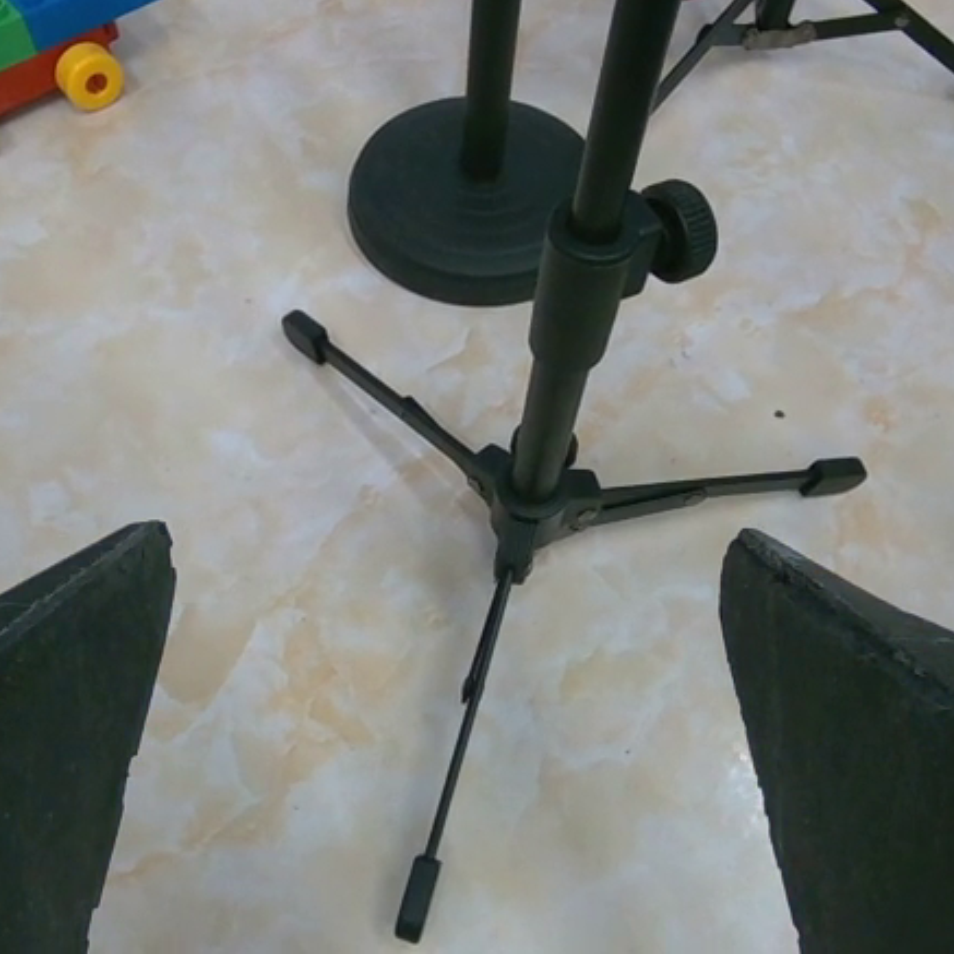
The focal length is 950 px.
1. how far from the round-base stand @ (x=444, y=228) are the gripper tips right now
24.9 cm
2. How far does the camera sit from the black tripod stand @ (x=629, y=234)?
18.9 cm
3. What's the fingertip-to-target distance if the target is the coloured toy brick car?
36.0 cm
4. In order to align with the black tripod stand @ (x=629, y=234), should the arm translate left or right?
Right
